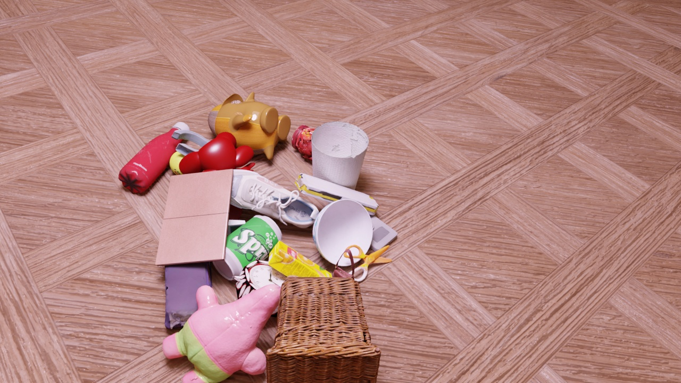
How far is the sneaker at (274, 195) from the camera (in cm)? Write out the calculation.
Opposite edges: (231, 184), (317, 215)
Real span across the line of sight ~ 20.0 cm
Span in pixels = sqrt((317 - 231)**2 + (215 - 184)**2) = 91 px
Focal length ~ 490 px
Distance = focal length * real span / span in pixels = 490 * 20.0 / 91 = 107.7 cm
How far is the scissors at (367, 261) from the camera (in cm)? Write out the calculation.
Opposite edges: (348, 274), (389, 245)
Real span across the line of sight ~ 10.8 cm
Span in pixels = sqrt((389 - 348)**2 + (274 - 245)**2) = 50 px
Distance = focal length * real span / span in pixels = 490 * 10.8 / 50 = 105.8 cm
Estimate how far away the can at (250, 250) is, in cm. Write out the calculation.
Opposite edges: (216, 269), (277, 225)
Real span across the line of sight ~ 15.9 cm
Span in pixels = sqrt((277 - 216)**2 + (269 - 225)**2) = 75 px
Distance = focal length * real span / span in pixels = 490 * 15.9 / 75 = 103.9 cm
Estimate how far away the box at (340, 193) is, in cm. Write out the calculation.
Opposite edges: (295, 180), (377, 207)
Real span across the line of sight ~ 19.9 cm
Span in pixels = sqrt((377 - 295)**2 + (207 - 180)**2) = 86 px
Distance = focal length * real span / span in pixels = 490 * 19.9 / 86 = 113.4 cm
